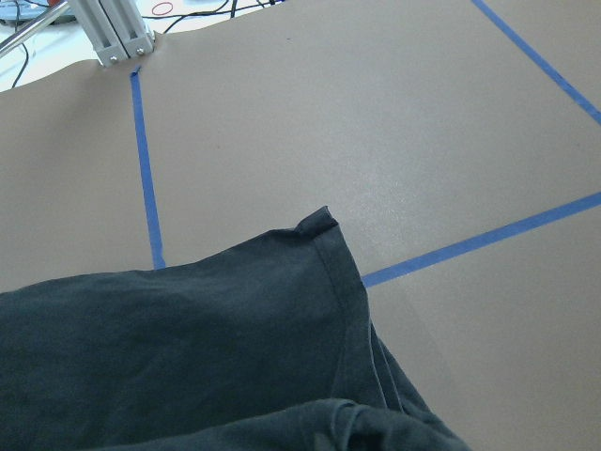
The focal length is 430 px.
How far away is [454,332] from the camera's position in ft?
0.96

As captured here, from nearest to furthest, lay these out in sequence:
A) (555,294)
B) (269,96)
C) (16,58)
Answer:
(555,294), (269,96), (16,58)

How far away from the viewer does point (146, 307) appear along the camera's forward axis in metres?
0.32

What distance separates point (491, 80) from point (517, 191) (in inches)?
5.35

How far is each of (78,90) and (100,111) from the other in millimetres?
57

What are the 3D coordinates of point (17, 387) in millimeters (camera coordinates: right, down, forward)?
(-200, 115, 303)

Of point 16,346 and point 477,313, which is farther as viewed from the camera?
point 16,346

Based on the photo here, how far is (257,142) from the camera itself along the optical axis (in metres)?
0.42

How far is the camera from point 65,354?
31.2 centimetres

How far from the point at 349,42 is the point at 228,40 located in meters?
0.15

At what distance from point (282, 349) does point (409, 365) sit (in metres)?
0.09

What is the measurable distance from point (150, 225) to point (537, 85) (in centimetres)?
38.0

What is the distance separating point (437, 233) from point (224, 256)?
0.17 metres

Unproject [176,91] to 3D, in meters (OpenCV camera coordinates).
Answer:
(-0.140, -0.147, 0.483)

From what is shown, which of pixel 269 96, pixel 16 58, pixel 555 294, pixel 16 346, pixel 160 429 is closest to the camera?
pixel 160 429

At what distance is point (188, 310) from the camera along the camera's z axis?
0.31 m

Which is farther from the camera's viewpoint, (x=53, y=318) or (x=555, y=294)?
(x=53, y=318)

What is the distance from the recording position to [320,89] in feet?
1.48

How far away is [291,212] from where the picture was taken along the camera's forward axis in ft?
1.21

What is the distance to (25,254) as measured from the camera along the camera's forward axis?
0.39m

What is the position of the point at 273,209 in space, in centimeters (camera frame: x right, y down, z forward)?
(-2.4, -1.2, 37.3)

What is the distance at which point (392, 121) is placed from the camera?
0.41 metres
